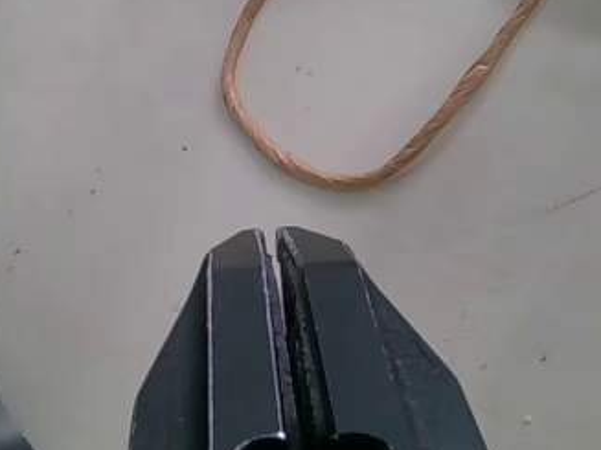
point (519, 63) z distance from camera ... 157mm.
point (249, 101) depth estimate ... 188mm.
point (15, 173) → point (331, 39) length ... 108mm.
